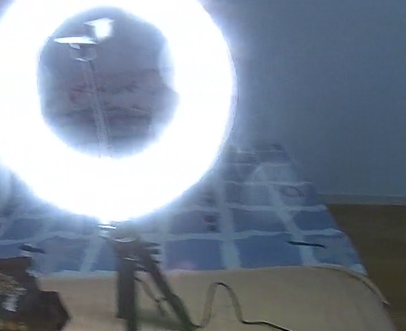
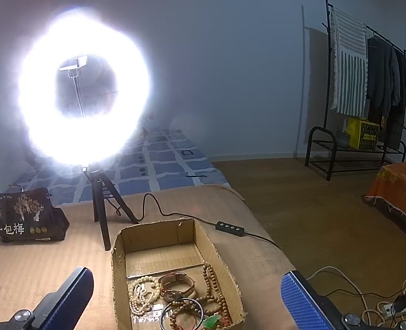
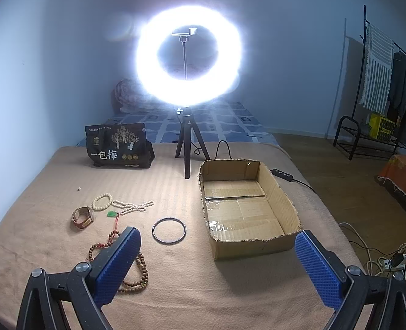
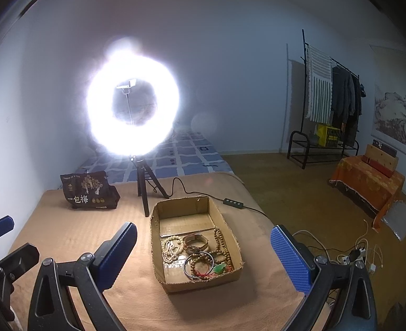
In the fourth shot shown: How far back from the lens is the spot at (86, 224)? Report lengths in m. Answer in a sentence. The spot at (86, 224) lies at roughly 0.42 m from the camera.
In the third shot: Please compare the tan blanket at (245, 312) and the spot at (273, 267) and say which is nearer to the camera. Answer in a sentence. The nearer to the camera, of the tan blanket at (245, 312) and the spot at (273, 267), is the tan blanket at (245, 312).
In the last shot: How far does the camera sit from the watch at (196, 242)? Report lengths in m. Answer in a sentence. The estimated depth of the watch at (196, 242) from the camera is 0.38 m.
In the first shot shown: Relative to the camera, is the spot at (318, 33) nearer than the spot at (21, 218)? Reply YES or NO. NO
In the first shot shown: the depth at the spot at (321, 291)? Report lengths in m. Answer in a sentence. The spot at (321, 291) sits 0.59 m from the camera.
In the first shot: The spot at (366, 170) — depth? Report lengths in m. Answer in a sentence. Looking through the camera, the spot at (366, 170) is about 1.75 m away.
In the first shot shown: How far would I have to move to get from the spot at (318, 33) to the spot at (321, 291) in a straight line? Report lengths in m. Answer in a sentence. The actual distance between the spot at (318, 33) and the spot at (321, 291) is close to 1.31 m.
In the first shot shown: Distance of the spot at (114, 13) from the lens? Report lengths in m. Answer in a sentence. The camera is separated from the spot at (114, 13) by 0.34 m.
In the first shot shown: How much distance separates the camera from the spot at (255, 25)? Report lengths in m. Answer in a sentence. The spot at (255, 25) is at a depth of 1.57 m.
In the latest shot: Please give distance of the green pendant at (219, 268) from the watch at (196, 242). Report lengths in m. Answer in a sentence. From the green pendant at (219, 268) to the watch at (196, 242) it is 0.10 m.
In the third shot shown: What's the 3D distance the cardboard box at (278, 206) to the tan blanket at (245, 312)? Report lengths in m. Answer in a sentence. The straight-line distance between the cardboard box at (278, 206) and the tan blanket at (245, 312) is 0.24 m.
